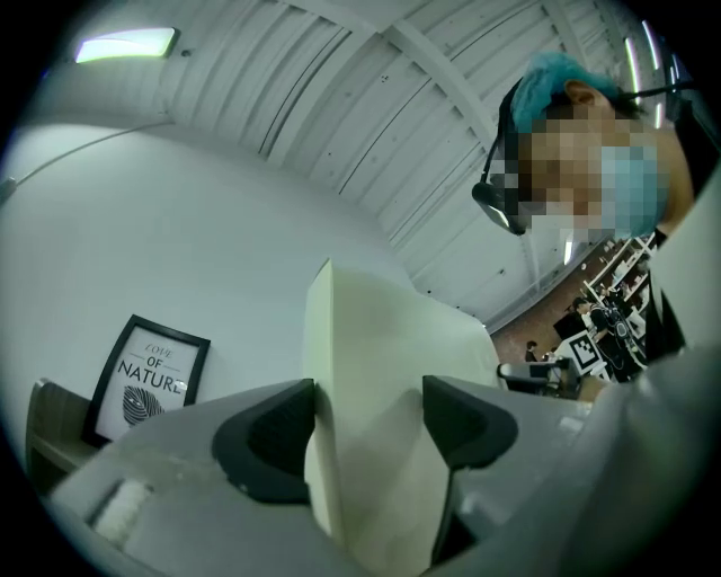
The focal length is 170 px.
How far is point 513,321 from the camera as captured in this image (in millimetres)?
4033

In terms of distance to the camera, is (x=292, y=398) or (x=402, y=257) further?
(x=402, y=257)

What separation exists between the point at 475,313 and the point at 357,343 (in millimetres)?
4718

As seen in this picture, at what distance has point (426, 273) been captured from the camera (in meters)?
2.381

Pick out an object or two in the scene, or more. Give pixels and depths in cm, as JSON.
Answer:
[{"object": "board", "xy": [372, 339], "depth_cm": 11.5}]

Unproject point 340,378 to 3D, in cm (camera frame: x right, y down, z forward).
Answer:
(-1.5, 5.2, 9.7)

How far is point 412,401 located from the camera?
0.110m

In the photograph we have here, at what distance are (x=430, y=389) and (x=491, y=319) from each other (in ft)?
18.203

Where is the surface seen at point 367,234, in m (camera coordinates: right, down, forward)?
(0.014, -0.379, 1.078)

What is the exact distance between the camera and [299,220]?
678 millimetres

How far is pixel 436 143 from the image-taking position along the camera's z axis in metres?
1.130

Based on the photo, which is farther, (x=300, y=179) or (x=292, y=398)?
(x=300, y=179)

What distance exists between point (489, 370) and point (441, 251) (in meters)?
2.174

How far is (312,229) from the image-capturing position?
703 millimetres

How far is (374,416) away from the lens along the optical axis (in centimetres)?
9.6

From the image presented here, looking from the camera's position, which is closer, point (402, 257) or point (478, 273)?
point (402, 257)

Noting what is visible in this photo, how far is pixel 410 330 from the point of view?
135mm

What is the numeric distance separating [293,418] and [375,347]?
0.068 m
